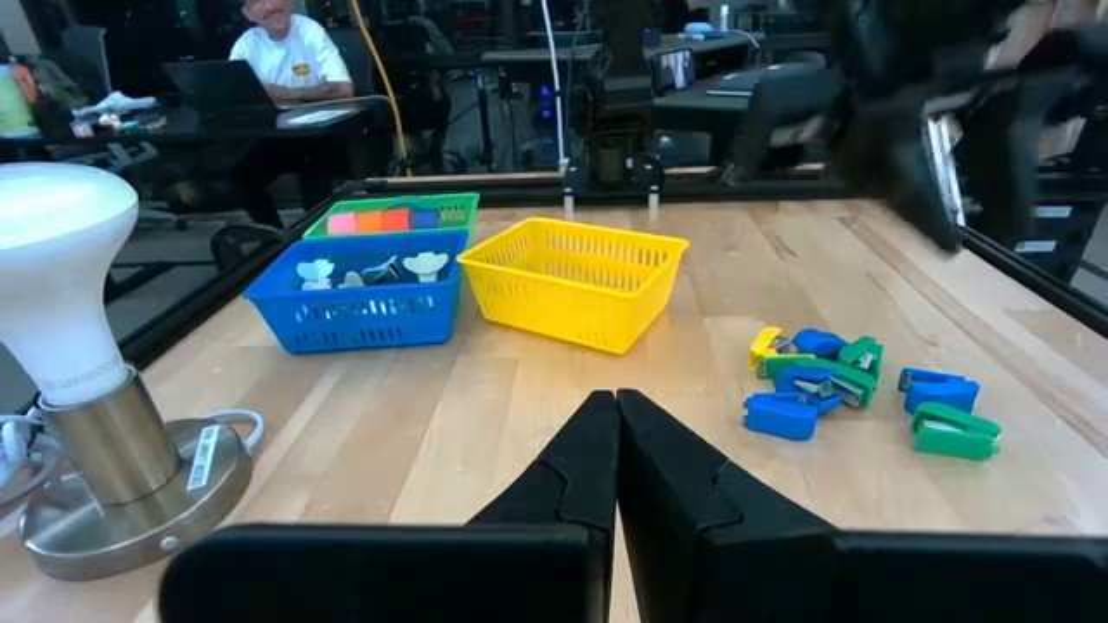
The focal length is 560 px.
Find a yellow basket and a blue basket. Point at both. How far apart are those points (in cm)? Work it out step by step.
Yellow basket: pixel (586, 308), depth ≈ 39.4 cm
Blue basket: pixel (399, 314), depth ≈ 41.1 cm
Difference across the image ≈ 13.6 cm
Depth difference = 41.1 - 39.4 = 1.7 cm
Straight-line distance = √(difference across the image² + depth difference²) = √(13.6² + 1.7²) = 13.7 cm
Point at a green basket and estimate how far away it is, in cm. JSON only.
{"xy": [456, 206], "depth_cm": 58.8}
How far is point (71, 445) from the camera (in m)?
0.253
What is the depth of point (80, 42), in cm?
262.7
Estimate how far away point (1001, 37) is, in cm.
26.3
